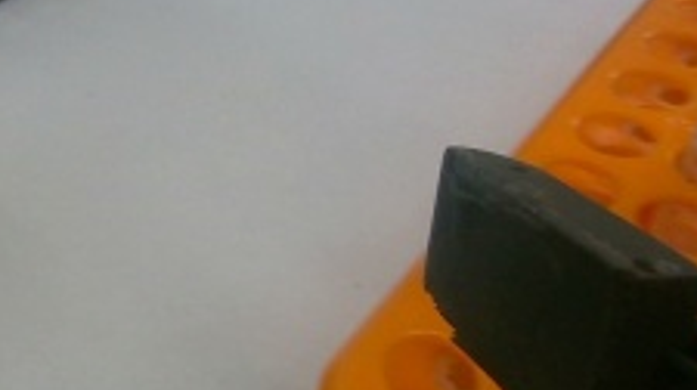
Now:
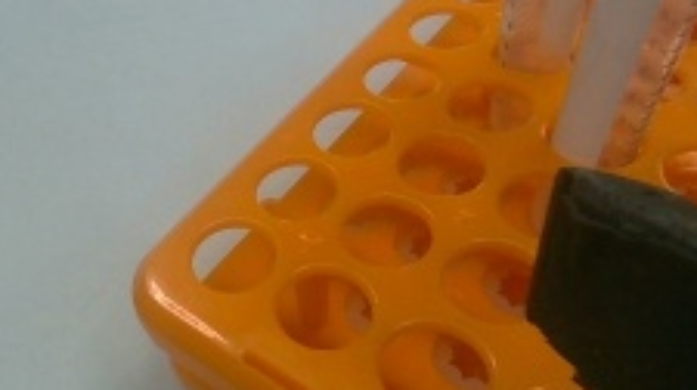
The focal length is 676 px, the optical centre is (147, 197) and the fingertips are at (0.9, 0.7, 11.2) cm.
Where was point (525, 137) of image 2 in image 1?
out of view
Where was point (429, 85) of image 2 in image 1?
[611, 197]
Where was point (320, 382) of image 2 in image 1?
out of view
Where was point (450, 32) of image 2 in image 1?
[623, 138]
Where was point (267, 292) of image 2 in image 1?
out of view
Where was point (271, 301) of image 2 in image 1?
out of view
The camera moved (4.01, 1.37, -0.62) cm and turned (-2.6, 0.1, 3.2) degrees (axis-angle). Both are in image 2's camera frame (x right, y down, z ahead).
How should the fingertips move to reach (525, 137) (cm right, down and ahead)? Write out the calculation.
Match in image 1: out of view, so can't triangulate
Depth by eye ~ 14.6 cm
Right of the camera = (x - centre x) * depth / focal length = (525 - 147) * 14.6 / 676 = 8.2 cm
Down from the camera = (y - centre y) * depth / focal length = (137 - 197) * 14.6 / 676 = -1.3 cm
Offset = (right, down, depth) - fingertips = (8.2, -1.3, 14.6) - (0.9, 0.7, 11.2) = (7.3, -2.0, 3.4) cm
Between the fingers? no
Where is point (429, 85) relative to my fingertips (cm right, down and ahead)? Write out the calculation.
Match in image 1: (611, 197)
Lens distortion: small
Corrected for the turn = (611, 197) rotated by (2.6, -0.1, -3.2) degrees = (609, 140)
Shift in x = 609 - 429 = 180 px
Pixels from centre = 609 - 147 = 462 px
Depth = (focal length * move right - pixels from centre * move ahead) / shift = (676 * 4.01 - 462 * (-0.62)) / 180 = (2710.76 - (-286.44)) / 180 = 2997.2 / 180 = 16.7 cm
Right of the camera = (x - centre x) * depth / focal length = (429 - 147) * 16.7 / 676 = 7.0 cm
Down from the camera = (y - centre y) * depth / focal length = (85 - 197) * 16.7 / 676 = -2.8 cm
Offset = (right, down, depth) - fingertips = (7.0, -2.8, 16.7) - (0.9, 0.7, 11.2) = (6.1, -3.5, 5.5) cm
Between the fingers? no
